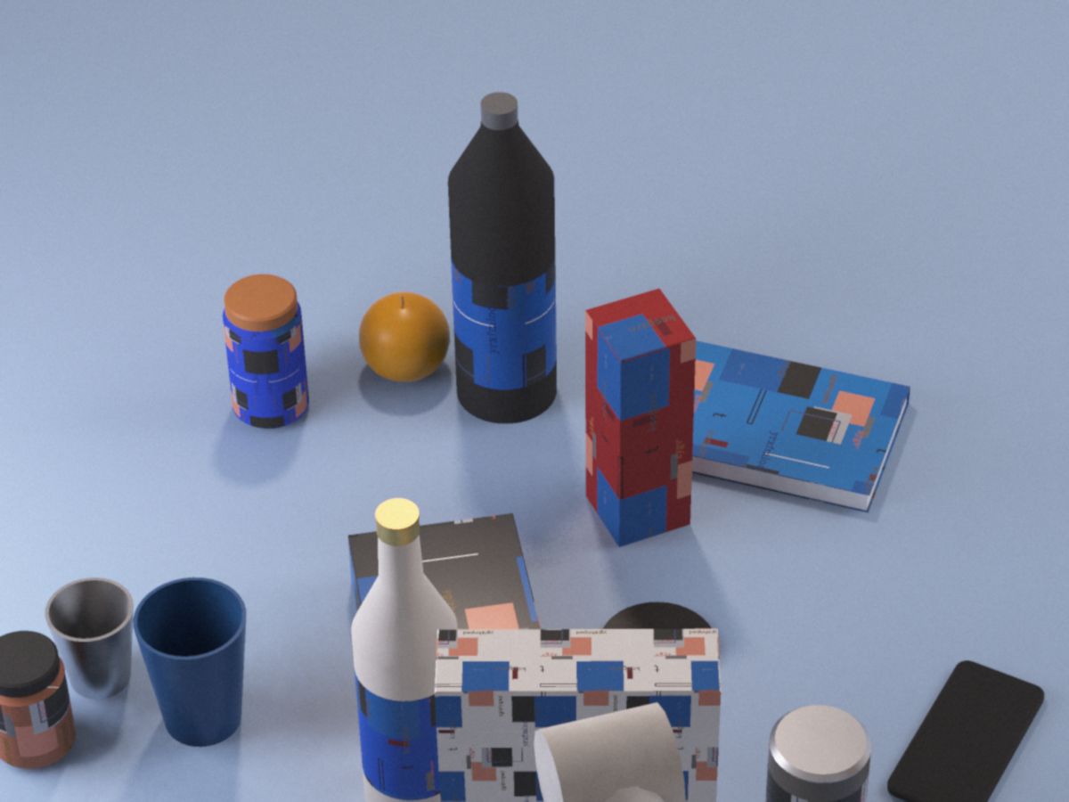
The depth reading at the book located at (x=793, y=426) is 8 feet.
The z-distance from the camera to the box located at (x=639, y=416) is 8 feet.
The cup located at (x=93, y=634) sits 8 feet from the camera.
